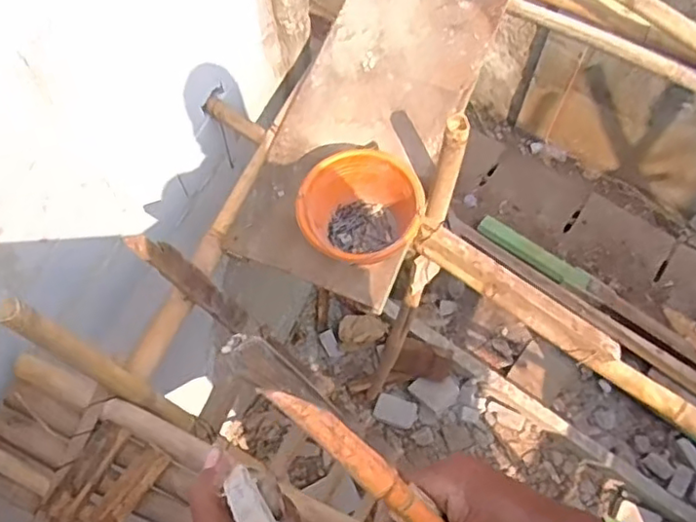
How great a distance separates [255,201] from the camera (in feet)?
5.219

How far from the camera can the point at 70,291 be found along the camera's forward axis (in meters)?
1.544

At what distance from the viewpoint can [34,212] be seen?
1328 mm

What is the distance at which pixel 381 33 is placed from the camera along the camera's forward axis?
178.8 cm

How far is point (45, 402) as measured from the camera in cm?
137.1

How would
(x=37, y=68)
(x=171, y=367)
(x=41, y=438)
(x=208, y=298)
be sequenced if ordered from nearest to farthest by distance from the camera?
(x=37, y=68)
(x=41, y=438)
(x=208, y=298)
(x=171, y=367)

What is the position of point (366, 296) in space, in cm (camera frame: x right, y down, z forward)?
(4.2, 8.3, 147.9)

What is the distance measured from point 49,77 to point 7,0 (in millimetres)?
193

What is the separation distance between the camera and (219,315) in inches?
61.30

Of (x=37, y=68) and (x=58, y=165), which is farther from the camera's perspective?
(x=58, y=165)

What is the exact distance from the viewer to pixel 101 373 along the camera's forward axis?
129.8 centimetres

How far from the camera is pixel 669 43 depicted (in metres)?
1.687

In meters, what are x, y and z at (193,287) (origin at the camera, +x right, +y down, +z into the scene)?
(-0.357, 0.062, 1.471)

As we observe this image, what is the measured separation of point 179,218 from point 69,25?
728 mm

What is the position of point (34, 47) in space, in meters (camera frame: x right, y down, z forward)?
(-0.573, -0.391, 1.163)

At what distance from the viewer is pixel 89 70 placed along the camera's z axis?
1.333m

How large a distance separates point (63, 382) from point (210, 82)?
2.982ft

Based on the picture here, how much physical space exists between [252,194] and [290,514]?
48.63 inches

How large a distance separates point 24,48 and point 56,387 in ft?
2.304

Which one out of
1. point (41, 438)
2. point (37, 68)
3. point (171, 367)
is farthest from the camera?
point (171, 367)

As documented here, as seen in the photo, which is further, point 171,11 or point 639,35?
point 639,35

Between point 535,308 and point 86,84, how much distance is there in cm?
113.3

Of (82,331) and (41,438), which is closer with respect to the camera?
(41,438)
